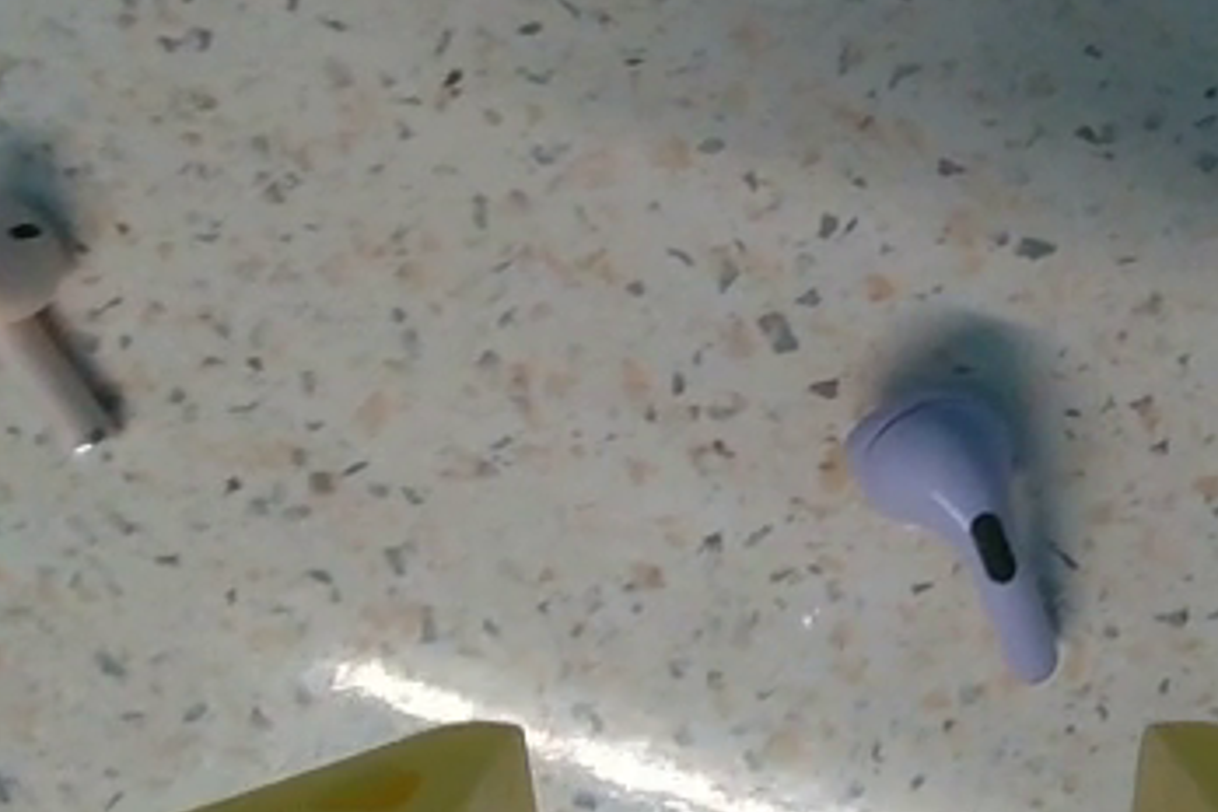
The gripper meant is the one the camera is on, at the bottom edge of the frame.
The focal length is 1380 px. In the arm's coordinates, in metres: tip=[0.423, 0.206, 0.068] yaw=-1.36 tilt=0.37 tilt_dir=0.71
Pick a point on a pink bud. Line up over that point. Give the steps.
Pink bud: at (8, 267)
Spot straight below the gripper: (923, 535)
Error right in the picture: about -0.101 m
Error up in the picture: about 0.029 m
Picture right, in the arm's axes = (cos(yaw), sin(yaw)) = (cos(-1.36), sin(-1.36)) = (0.209, -0.978)
Picture up, in the arm's axes = (-sin(yaw), cos(yaw)) = (0.978, 0.209)
Move = error right * picture right + error up * picture up = -0.101 * (0.209, -0.978) + 0.029 * (0.978, 0.209) = (0.007, 0.105) m
Goal = tip + move = (0.423, 0.206) + (0.007, 0.105) = (0.430, 0.311) m
Length of the move = sqrt(0.007^2 + 0.105^2) = 0.105 m
Lined up before moving (within 0.02 m)? 0.105 >= 0.02, so no
